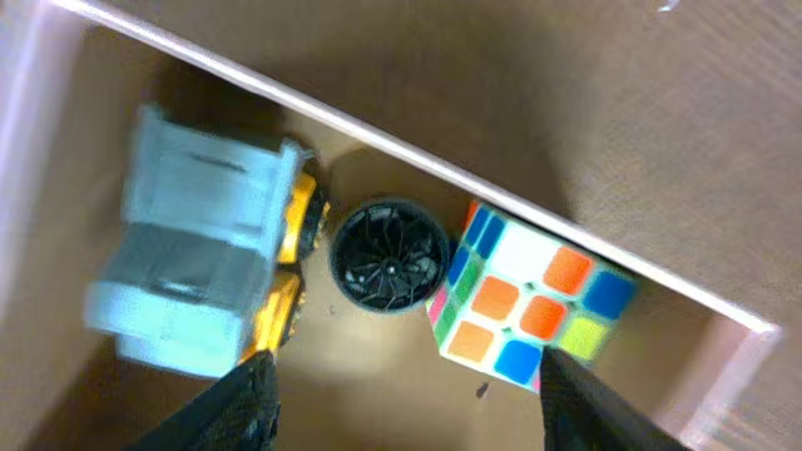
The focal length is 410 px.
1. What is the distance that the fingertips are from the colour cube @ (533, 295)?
7.4cm.
